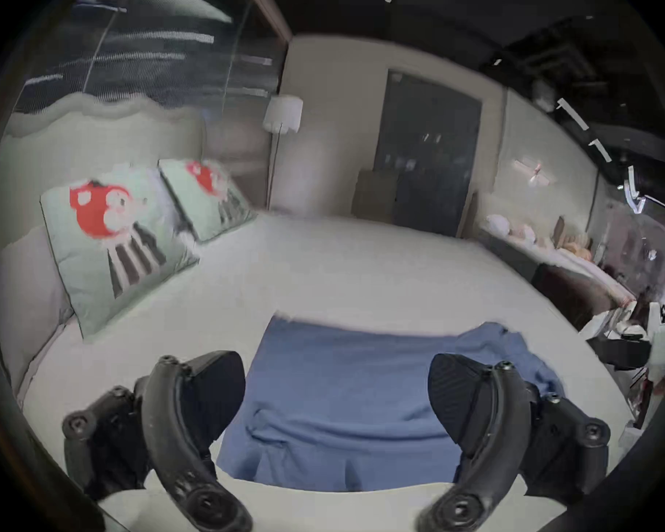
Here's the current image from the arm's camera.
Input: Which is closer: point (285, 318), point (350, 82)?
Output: point (285, 318)
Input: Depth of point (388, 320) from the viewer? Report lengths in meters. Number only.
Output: 0.45
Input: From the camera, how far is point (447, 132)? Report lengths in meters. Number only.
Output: 2.13
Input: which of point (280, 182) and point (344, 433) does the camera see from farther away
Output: point (280, 182)
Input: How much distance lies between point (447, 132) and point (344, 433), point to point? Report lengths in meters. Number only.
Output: 3.18
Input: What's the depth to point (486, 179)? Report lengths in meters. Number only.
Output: 2.34
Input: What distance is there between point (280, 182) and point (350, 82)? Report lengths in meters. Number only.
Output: 1.64
